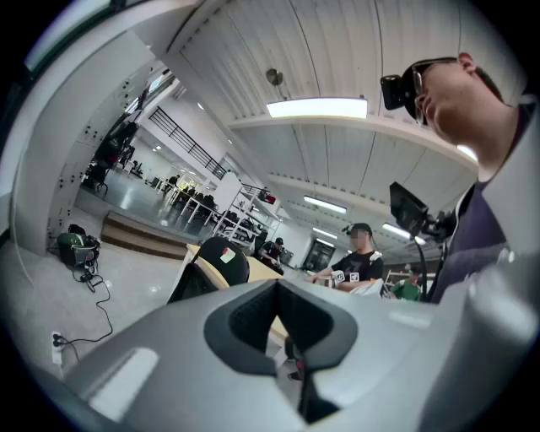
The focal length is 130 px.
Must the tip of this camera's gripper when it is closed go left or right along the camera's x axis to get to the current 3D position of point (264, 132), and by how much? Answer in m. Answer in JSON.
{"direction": "left", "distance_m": 0.186}

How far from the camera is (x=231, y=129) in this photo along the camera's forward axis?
2307 mm

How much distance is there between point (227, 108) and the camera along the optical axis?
2.027 metres

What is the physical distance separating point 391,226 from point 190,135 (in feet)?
29.903

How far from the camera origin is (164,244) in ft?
5.672

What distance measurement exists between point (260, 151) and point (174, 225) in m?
2.644

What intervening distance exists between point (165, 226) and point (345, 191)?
3954mm

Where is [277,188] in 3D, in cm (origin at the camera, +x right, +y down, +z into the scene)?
(12.5, -93.1, 432.0)

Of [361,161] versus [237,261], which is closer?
[237,261]

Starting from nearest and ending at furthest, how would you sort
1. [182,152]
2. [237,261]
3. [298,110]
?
[237,261], [298,110], [182,152]

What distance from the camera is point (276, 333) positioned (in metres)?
0.493

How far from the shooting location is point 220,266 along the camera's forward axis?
0.670 meters

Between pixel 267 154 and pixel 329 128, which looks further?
pixel 267 154

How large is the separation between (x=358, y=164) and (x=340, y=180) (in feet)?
2.230

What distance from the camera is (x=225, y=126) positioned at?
86.79 inches

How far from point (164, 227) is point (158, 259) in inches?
31.33

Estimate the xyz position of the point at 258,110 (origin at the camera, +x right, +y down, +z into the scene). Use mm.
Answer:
(-261, -1823, 1836)

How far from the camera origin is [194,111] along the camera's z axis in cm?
493.9

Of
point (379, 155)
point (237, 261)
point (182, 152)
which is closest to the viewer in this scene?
point (237, 261)

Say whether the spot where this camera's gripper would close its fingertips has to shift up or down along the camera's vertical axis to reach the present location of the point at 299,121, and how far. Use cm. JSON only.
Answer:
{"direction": "up", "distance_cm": 136.4}

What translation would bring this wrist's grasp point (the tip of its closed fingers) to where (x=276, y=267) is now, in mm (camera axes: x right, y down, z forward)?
(57, 1185, 2748)

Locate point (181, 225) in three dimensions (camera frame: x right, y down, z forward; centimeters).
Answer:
(-225.9, 25.3, 272.6)

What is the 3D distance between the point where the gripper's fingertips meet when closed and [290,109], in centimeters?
172.1

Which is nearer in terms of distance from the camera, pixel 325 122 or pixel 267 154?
pixel 325 122

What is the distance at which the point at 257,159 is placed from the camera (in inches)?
129.93

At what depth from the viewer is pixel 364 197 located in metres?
2.537

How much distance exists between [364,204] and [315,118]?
2177mm
